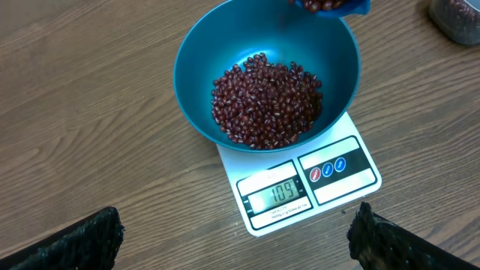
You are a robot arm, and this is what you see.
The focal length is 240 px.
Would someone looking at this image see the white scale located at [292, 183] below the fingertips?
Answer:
No
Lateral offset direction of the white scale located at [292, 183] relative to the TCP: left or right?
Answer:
Right
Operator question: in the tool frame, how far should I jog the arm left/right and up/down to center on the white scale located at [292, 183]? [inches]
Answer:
2.2 in to the right; 3.6 in down
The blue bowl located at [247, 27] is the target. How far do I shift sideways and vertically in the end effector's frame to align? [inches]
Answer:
0.3 in to the right; 2.4 in up
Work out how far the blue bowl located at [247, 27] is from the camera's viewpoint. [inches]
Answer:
Roughly 10.8 in
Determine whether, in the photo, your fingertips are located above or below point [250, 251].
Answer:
Above
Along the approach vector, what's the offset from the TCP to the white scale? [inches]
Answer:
Roughly 5.7 in
